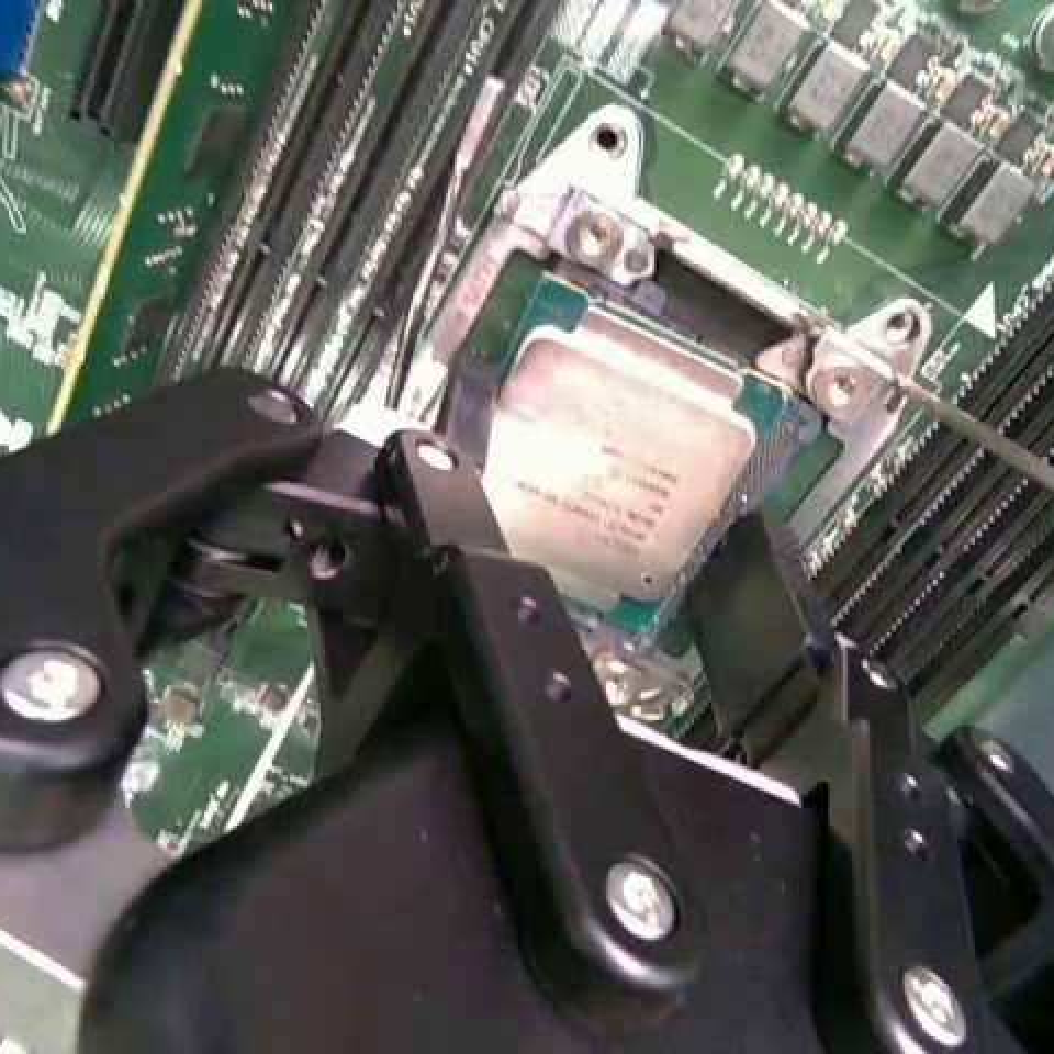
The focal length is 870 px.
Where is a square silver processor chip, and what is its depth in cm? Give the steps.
Position in the image: (620, 455)
Edges: (495, 408), (717, 513)
Size in pixels = √((717 − 495)² + (513 − 408)²) = 246 px
True size ≈ 4.2 cm
Depth = focal length × true size / size in pixels = 870 × 4.2 / 246 = 14.9 cm
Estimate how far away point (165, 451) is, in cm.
8.9
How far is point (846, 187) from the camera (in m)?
0.13
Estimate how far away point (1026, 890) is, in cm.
9.9
